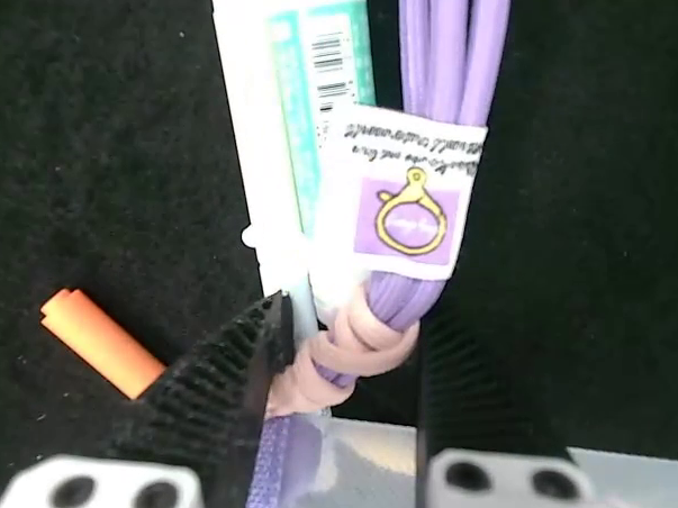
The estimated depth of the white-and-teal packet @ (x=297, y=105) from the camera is ten centimetres.
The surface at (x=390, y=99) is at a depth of twelve centimetres.
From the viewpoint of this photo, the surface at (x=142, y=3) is eleven centimetres away.
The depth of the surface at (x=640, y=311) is fourteen centimetres.
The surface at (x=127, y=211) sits thirteen centimetres from the camera.
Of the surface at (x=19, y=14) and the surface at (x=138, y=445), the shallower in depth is the surface at (x=138, y=445).
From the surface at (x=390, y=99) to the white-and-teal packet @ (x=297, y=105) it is three centimetres.
